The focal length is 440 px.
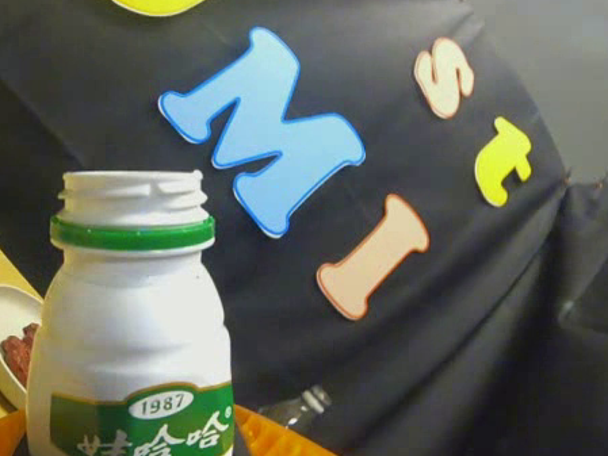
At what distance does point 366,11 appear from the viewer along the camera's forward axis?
824 mm

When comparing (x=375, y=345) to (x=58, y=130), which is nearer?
(x=58, y=130)

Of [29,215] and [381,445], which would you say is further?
[381,445]

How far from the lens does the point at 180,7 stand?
695mm

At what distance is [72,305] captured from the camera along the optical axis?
0.279ft

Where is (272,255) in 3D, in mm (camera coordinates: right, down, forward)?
(-54, 54, 780)

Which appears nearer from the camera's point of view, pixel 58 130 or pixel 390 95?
pixel 58 130

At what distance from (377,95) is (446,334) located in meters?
0.582

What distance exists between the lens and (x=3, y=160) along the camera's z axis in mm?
605

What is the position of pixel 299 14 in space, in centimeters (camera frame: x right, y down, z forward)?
(2.8, -46.6, 77.4)

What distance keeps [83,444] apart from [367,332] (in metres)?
0.820

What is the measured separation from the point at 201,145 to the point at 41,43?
355 millimetres

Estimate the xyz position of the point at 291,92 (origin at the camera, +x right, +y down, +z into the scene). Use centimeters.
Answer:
(-0.8, -27.6, 77.3)

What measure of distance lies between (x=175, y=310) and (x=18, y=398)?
244mm

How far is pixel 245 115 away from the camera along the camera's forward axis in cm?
74.7

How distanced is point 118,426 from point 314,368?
0.793m

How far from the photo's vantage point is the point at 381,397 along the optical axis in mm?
893

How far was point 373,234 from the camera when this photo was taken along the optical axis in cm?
84.4

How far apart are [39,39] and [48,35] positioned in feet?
0.055

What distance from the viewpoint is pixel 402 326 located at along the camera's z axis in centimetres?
89.1

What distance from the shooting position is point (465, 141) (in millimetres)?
918
